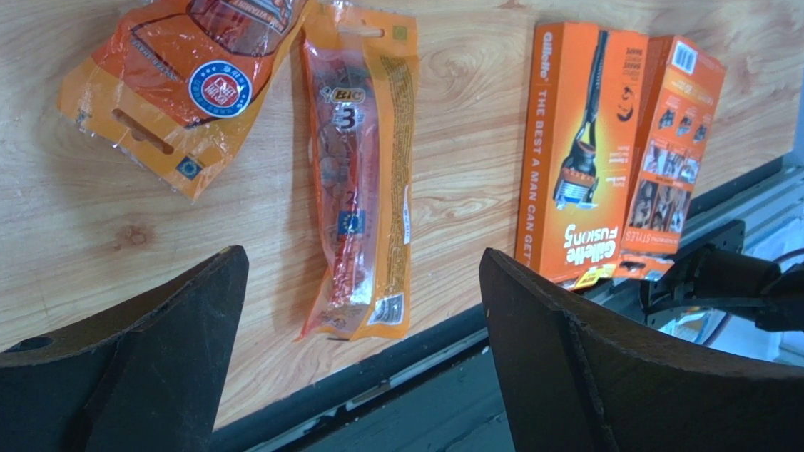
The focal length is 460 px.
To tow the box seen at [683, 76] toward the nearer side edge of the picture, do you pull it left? no
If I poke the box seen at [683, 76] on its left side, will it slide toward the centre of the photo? no
